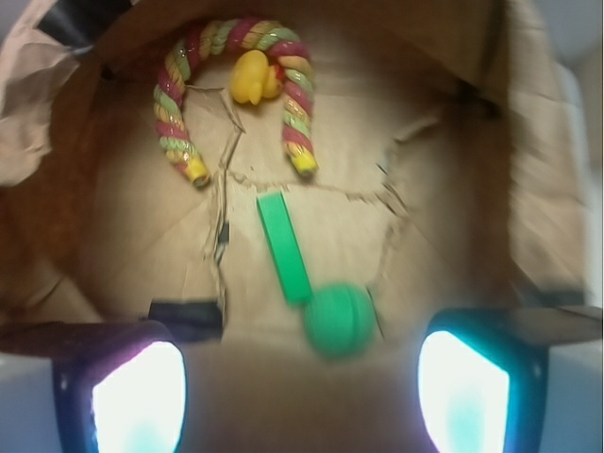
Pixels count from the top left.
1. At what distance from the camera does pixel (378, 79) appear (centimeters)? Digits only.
21
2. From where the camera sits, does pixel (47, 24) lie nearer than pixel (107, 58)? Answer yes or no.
yes
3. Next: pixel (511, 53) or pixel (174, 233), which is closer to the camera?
pixel (511, 53)
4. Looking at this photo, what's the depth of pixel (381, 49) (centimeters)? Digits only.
20
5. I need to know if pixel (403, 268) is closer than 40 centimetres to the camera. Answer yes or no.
yes
